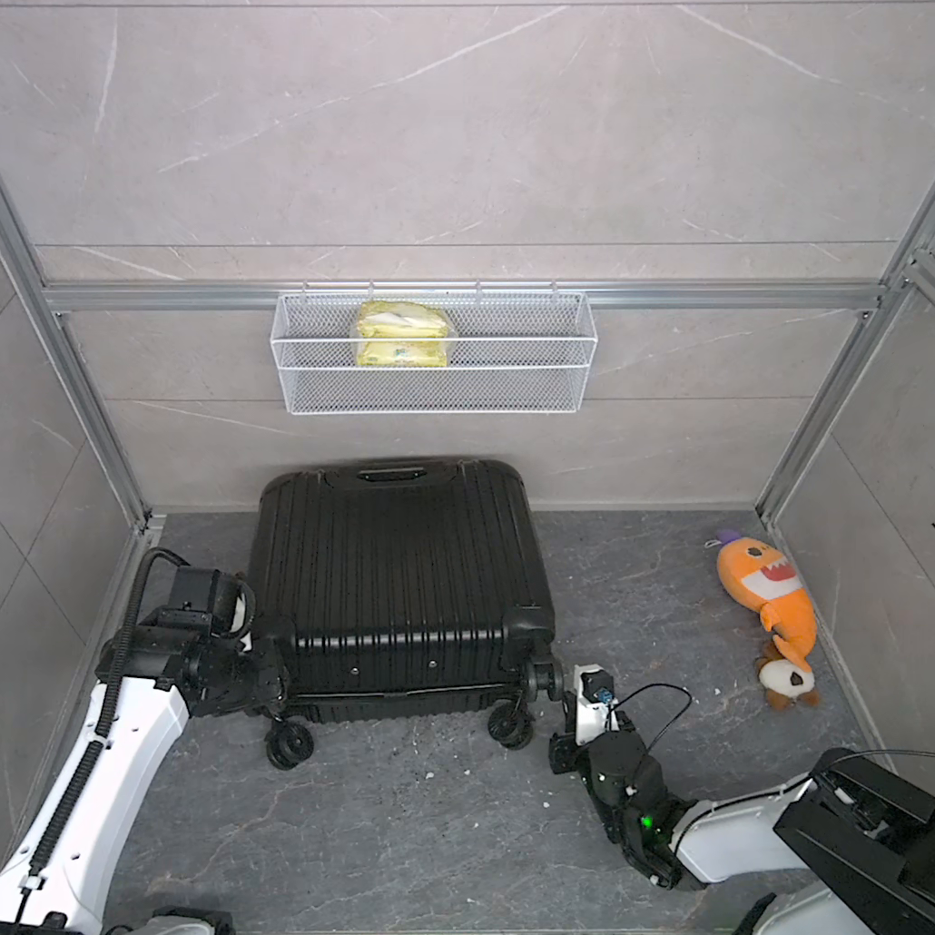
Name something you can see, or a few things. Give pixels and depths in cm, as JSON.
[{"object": "white wire mesh basket", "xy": [370, 351], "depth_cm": 88.2}, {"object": "orange shark plush toy", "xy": [759, 576], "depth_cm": 103.1}, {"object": "yellow packet in basket", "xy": [390, 332], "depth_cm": 89.5}]
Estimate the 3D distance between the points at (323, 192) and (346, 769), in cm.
76.1
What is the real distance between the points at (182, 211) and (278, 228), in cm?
12.5
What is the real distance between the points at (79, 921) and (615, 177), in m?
0.94
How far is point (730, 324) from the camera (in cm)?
98.8
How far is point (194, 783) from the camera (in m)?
0.91
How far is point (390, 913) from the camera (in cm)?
80.4
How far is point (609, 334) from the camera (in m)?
0.99
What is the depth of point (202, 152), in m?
0.81
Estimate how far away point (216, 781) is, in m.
0.91
